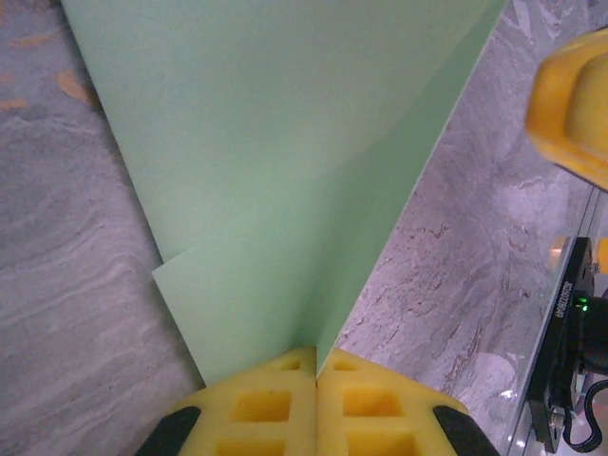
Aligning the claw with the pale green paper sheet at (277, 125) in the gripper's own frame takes 0.3 inches left and 2.2 inches up.
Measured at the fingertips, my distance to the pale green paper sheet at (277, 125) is 2.3 inches.
